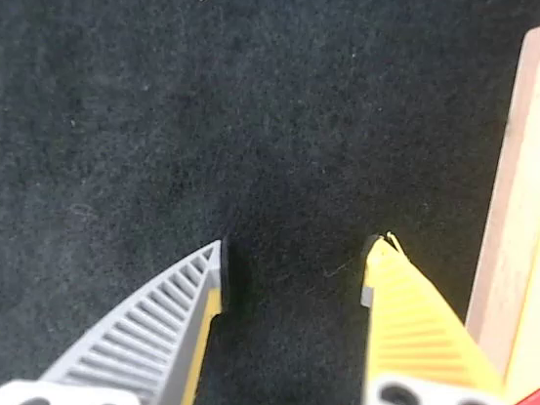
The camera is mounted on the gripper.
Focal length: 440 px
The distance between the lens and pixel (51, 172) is 13.0 centimeters.
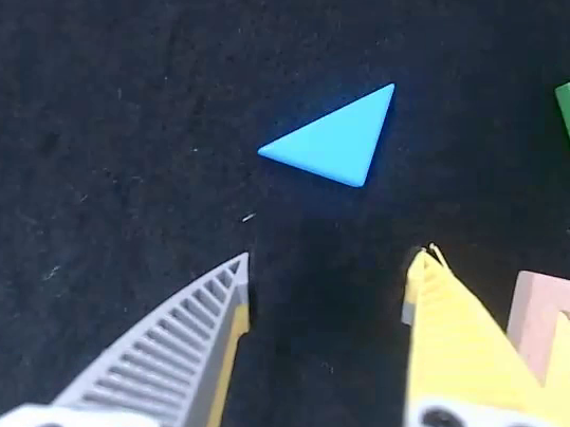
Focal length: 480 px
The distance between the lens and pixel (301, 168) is 15.0 centimeters.
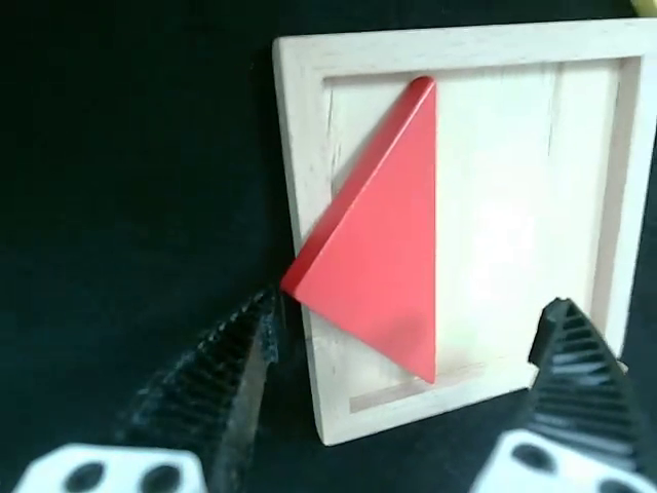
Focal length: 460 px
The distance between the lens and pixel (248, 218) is 12.8 centimeters.
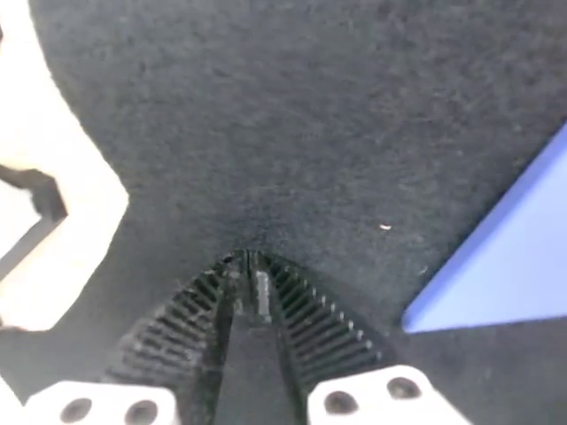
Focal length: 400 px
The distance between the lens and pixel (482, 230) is 9.5 centimeters.
